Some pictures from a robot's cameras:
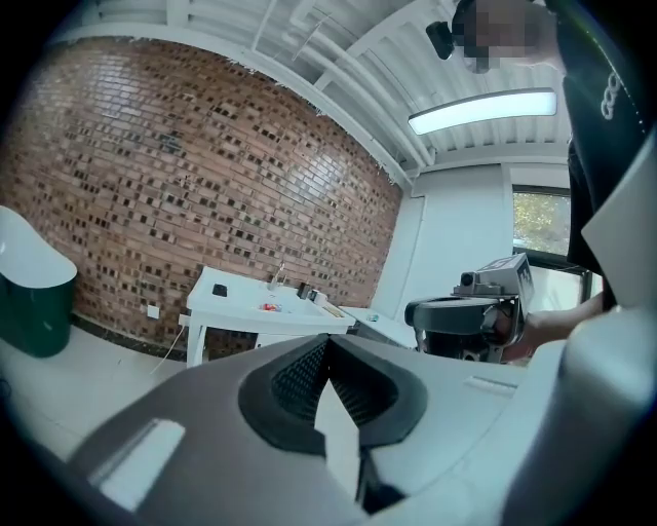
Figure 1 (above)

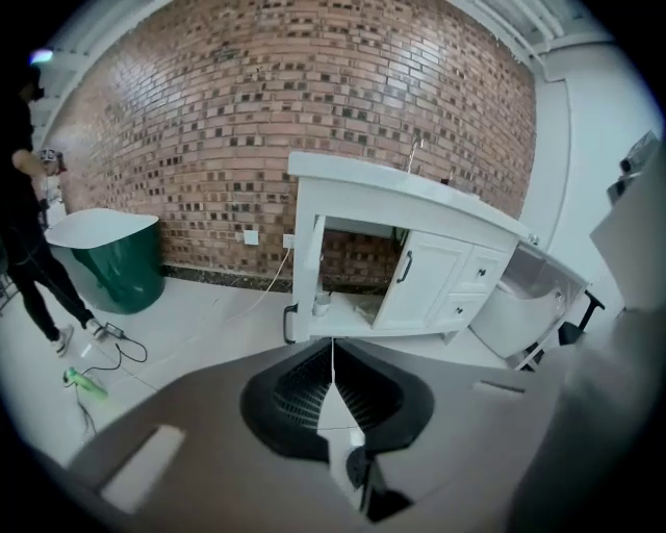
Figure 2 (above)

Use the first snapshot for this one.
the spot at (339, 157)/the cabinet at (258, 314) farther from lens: The spot at (339, 157).
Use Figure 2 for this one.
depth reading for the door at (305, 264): 0.47m.
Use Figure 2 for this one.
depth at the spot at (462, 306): 0.65m.
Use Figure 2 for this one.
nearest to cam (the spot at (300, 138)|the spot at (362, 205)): The spot at (362, 205).
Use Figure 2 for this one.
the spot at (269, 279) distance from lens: 1.02m.
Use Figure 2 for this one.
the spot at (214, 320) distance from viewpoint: 0.77m.
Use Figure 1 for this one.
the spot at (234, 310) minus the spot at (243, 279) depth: -0.42m.
